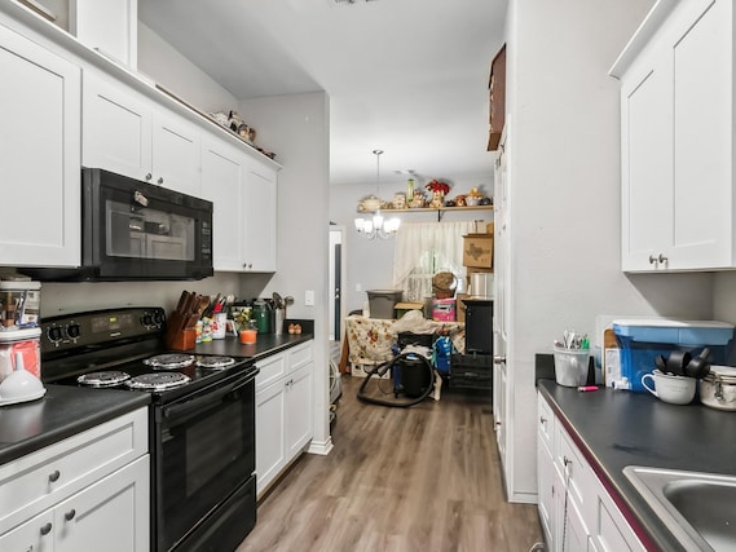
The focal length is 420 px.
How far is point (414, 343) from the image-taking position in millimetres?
4806

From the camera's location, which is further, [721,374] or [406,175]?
[406,175]

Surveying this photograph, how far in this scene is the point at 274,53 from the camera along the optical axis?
8.57ft

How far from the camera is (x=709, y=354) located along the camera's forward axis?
1.62 m

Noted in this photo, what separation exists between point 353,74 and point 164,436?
8.38 feet

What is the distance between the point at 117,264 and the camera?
165 centimetres

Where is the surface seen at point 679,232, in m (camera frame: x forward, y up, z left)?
(1.36, 0.14, -1.00)

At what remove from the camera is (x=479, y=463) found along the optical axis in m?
2.92

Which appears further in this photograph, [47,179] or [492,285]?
[492,285]

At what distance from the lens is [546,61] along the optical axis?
79.0 inches

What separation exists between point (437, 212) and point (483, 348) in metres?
2.54

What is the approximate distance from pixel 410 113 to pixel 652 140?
245 centimetres

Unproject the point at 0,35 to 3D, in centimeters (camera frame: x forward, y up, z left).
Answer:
(125, 74, 113)

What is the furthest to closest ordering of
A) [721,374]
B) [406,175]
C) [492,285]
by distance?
1. [406,175]
2. [492,285]
3. [721,374]

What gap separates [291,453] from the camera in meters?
2.69

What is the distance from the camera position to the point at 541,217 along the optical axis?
2.03m

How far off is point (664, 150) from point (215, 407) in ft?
6.53

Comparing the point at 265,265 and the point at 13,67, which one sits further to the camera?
the point at 265,265

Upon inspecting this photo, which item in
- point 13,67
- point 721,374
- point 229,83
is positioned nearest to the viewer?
point 13,67

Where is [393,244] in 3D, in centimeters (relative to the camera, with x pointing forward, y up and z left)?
(634, 47, -39)

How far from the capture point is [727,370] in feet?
5.08

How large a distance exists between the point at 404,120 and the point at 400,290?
2.66 metres

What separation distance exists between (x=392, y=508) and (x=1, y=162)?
7.72 ft
